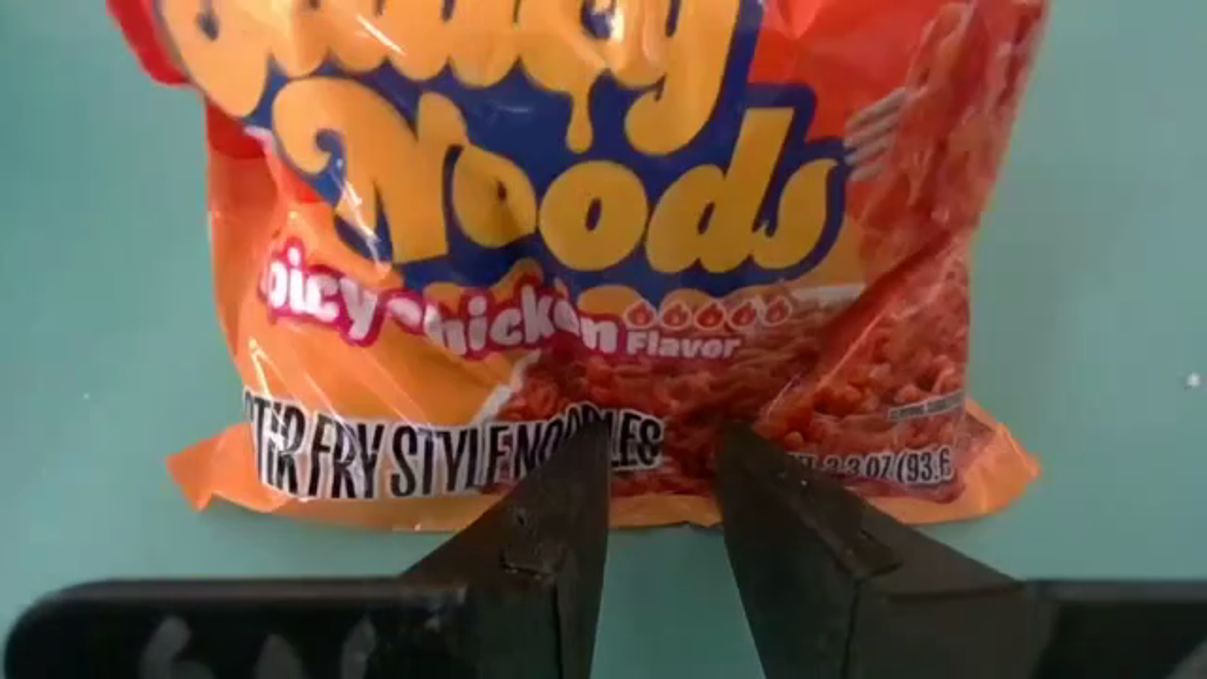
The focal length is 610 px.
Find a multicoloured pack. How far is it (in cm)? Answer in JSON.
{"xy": [585, 210], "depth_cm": 8.4}
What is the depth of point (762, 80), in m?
0.08
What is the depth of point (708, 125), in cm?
8.0
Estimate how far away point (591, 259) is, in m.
0.09
